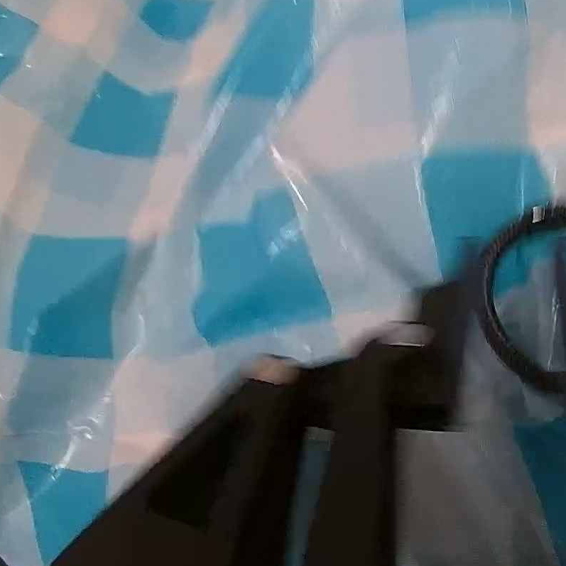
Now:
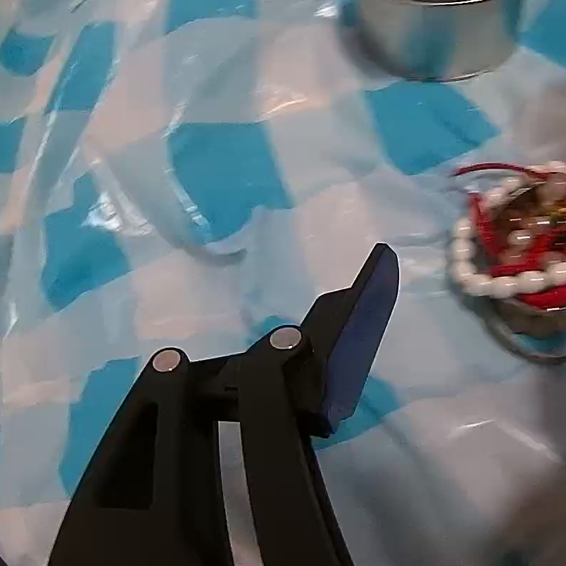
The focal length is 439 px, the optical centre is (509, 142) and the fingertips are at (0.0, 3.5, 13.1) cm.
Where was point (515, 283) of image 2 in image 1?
out of view
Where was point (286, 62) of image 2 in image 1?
[559, 74]
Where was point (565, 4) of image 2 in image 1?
out of view
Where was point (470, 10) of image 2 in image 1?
out of view
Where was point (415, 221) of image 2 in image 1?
out of view
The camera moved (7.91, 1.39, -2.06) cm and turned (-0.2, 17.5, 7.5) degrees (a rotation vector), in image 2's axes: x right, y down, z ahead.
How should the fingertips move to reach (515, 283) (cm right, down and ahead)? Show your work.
Same point in image 1: out of view, so can't triangulate
Depth: about 14.4 cm
Right of the camera: about 0.2 cm
Down from the camera: about 4.8 cm
From the fingertips = (right, down, depth) - fingertips = (0.2, 4.8, 14.4) - (0.0, 3.5, 13.1) = (0.2, 1.3, 1.3) cm
If I closed now, would that point be between the fingertips? maybe
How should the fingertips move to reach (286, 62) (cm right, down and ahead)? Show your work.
Same point in image 1: (559, 74)
Lens distortion: too large to triangulate
Depth: about 21.0 cm
Right of the camera: about -11.9 cm
Down from the camera: about -4.3 cm
From the fingertips = (right, down, depth) - fingertips = (-11.9, -4.3, 21.0) - (0.0, 3.5, 13.1) = (-11.9, -7.8, 7.9) cm
If I closed now, would that point be between the fingertips? no
